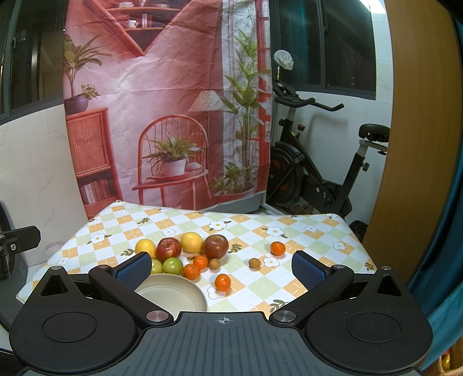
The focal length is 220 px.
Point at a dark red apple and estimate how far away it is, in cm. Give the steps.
Location: (215, 247)
Edge pixels: (207, 258), (223, 236)
Apparent span = √((223 - 207)² + (258 - 236)²) = 27 px
Physical span ≈ 6.8 cm
Distance = focal length · physical span / apparent span = 220 · 6.8 / 27 = 55.4 cm
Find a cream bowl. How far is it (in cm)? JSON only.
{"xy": [173, 295], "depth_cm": 42.2}
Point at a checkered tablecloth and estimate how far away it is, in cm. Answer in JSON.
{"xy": [303, 231], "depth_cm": 63.8}
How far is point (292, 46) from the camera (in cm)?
156.1
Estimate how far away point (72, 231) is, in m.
1.183
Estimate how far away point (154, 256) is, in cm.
50.7
